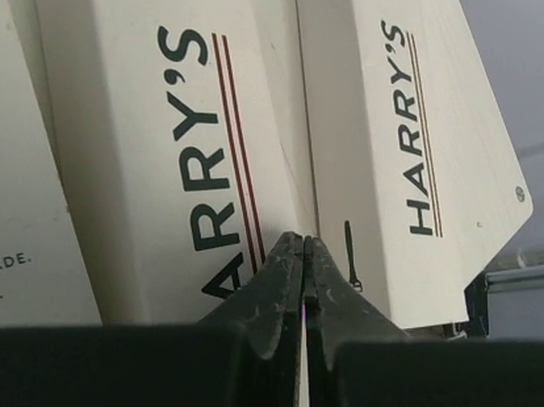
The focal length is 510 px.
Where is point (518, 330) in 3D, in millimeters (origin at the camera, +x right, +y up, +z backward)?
(490, -253, -990)

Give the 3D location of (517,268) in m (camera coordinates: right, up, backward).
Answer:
(0.275, -0.073, -0.556)

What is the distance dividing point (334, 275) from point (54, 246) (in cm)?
5.9

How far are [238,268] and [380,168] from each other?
0.248 ft

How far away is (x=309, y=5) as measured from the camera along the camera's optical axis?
22.0cm

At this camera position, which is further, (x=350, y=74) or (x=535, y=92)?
(x=535, y=92)

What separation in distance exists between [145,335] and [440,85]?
311 millimetres

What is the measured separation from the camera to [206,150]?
14.3 cm

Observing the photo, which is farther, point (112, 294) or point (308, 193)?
point (308, 193)

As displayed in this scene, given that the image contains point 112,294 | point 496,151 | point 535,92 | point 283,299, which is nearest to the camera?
point 283,299

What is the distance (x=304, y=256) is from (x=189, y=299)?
0.032m

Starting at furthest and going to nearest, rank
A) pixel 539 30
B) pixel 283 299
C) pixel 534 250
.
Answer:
pixel 534 250 > pixel 539 30 > pixel 283 299

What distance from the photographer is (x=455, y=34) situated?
0.349 m

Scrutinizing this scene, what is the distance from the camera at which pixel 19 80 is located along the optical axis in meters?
0.113

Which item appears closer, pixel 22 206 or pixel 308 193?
pixel 22 206

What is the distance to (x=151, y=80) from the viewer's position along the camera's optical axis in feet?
0.437

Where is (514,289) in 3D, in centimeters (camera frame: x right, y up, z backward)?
(49.4, -17.6, -101.4)

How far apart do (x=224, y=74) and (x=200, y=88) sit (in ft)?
0.037

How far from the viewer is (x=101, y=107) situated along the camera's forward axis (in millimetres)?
126

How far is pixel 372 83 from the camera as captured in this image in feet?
0.658

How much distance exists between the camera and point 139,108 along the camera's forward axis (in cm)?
12.9

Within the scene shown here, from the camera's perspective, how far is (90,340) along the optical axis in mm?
36

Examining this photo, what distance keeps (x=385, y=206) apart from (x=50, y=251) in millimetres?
118
